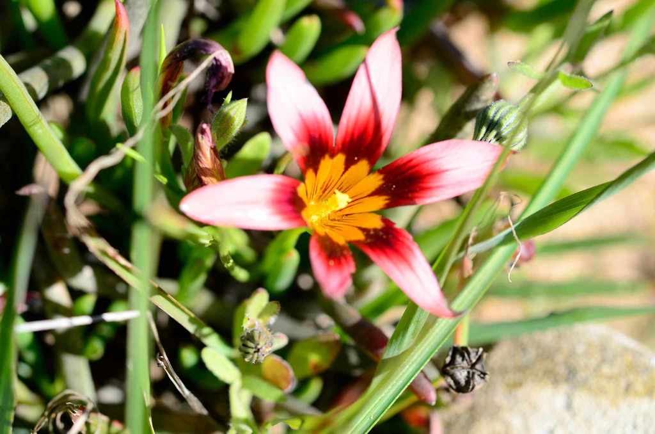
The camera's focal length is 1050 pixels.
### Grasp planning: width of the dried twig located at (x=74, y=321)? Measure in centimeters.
0.1 cm

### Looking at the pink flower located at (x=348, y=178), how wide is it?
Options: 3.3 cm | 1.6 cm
3.3 cm

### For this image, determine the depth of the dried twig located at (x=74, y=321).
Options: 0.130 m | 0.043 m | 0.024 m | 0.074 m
0.130 m

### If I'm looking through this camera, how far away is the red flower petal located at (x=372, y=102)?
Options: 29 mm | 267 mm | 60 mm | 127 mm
127 mm

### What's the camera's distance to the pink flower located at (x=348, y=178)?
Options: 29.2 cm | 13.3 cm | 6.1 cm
13.3 cm

